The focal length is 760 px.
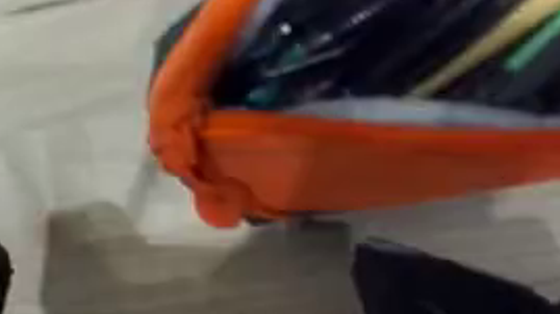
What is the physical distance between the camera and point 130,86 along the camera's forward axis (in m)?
0.28

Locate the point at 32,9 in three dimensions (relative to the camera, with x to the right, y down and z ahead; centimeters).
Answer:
(-9.4, -5.6, 28.2)

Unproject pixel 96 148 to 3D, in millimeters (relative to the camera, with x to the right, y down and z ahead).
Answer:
(-69, -3, 281)

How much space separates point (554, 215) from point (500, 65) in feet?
0.21

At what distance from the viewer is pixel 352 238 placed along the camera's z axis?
276 mm

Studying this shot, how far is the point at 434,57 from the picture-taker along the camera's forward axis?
234 mm

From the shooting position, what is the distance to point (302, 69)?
9.53 inches

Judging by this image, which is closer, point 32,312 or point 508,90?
point 508,90

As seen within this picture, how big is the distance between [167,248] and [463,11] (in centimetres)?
12.9

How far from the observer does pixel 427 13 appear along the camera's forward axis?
23.6 centimetres

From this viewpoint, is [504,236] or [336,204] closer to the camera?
[336,204]

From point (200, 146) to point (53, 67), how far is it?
108mm

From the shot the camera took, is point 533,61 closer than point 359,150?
No

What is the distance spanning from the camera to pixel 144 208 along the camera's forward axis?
280mm

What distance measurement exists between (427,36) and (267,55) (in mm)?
47

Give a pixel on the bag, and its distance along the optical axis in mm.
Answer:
[440,136], 178 mm

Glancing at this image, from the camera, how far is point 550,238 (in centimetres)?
27.4

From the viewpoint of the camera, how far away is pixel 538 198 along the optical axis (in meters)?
0.27
